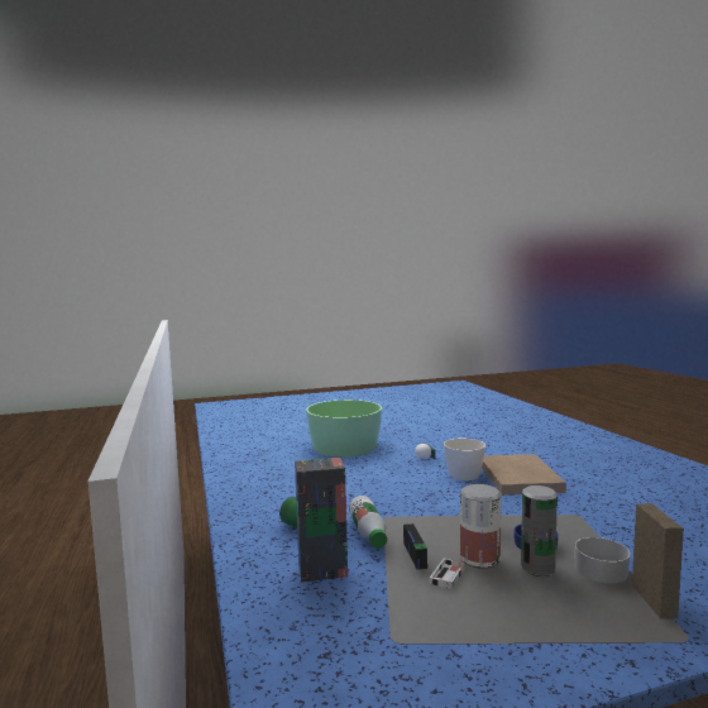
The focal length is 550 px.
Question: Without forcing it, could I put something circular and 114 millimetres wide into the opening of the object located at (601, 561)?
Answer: Nope

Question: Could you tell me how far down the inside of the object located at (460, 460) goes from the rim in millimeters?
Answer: 71

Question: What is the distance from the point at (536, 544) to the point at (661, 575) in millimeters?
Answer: 174

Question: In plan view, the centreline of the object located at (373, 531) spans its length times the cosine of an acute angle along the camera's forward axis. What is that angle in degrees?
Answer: 12

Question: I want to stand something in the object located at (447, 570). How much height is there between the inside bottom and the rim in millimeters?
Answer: 8

